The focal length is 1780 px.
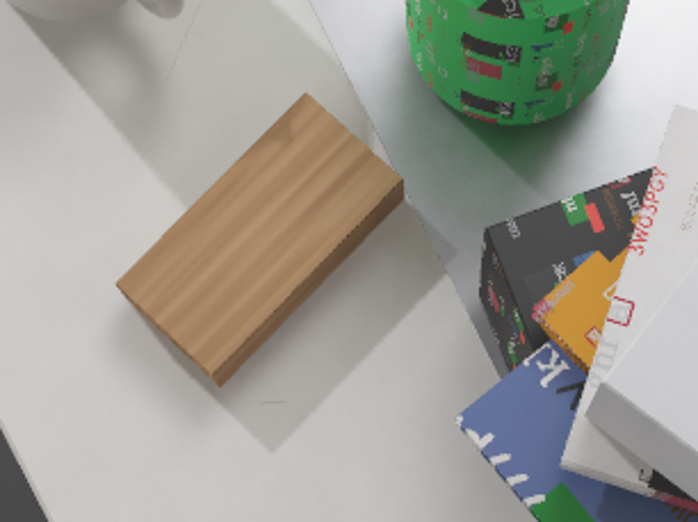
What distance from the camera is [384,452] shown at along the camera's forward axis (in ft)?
2.145

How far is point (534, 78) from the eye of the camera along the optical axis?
627 millimetres

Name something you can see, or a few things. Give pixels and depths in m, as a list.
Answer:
- block [263, 238]: 0.650 m

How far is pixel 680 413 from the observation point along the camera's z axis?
46.8 cm

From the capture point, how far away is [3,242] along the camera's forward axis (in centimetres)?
68.1
